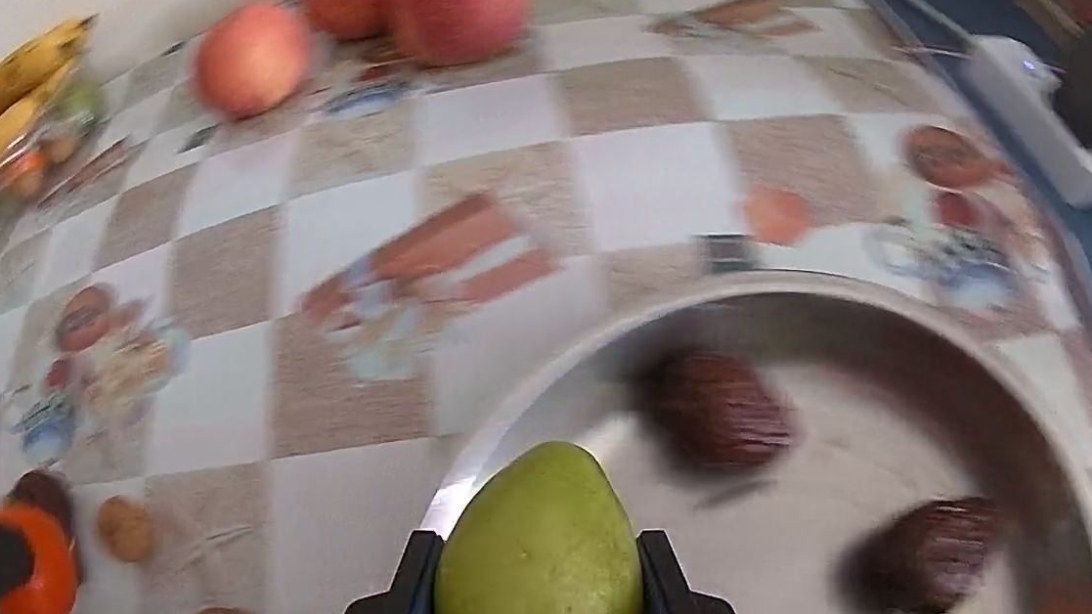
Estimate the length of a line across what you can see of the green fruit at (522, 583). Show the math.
True span: about 3.5 cm
Opposite edges: (436, 583), (641, 583)
Apparent span = 641 - 436 = 205 px
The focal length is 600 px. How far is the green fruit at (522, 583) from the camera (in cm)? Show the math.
Distance = focal length * true span / apparent span = 600 * 3.5 / 205 = 10.2 cm
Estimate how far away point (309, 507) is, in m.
0.20
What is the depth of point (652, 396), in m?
0.19
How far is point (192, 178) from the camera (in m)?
0.28
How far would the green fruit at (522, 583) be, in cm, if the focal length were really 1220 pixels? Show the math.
Distance = focal length * true span / apparent span = 1220 * 3.5 / 205 = 20.8 cm
